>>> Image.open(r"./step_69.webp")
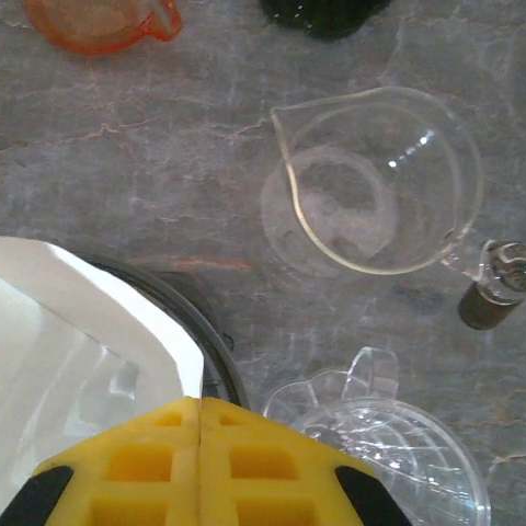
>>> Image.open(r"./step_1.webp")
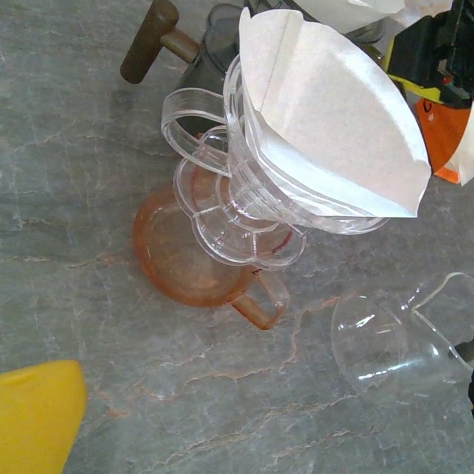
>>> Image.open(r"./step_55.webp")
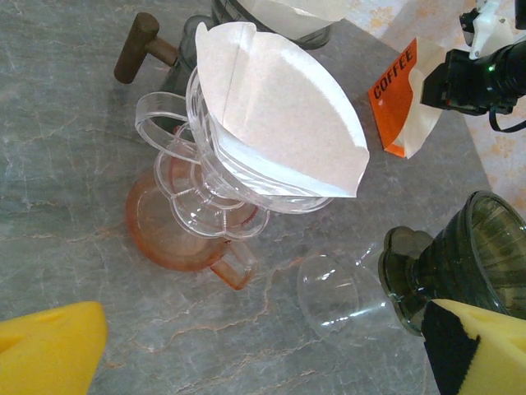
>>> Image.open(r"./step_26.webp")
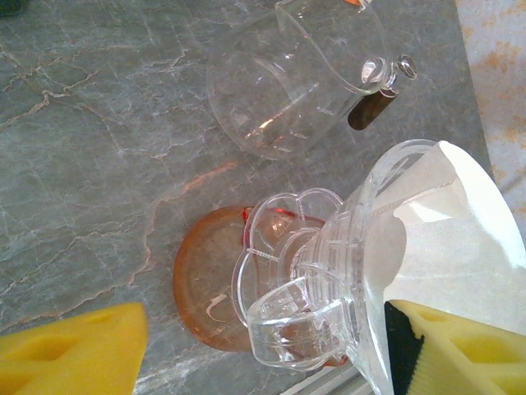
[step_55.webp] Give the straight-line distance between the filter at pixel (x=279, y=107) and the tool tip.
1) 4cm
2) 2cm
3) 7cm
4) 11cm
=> 4) 11cm
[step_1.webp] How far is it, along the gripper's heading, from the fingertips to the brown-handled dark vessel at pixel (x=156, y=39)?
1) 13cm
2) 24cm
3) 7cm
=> 2) 24cm
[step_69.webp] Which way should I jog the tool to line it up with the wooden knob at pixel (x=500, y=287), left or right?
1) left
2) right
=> 2) right
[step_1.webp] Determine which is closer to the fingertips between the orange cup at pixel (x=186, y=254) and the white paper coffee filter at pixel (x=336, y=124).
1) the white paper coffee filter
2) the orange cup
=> 1) the white paper coffee filter
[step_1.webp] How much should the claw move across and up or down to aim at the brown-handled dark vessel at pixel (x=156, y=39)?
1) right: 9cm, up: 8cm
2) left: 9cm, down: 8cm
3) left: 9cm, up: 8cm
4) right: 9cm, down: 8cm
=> 3) left: 9cm, up: 8cm
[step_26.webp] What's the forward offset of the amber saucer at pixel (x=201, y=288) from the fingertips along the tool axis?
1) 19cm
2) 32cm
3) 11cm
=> 3) 11cm
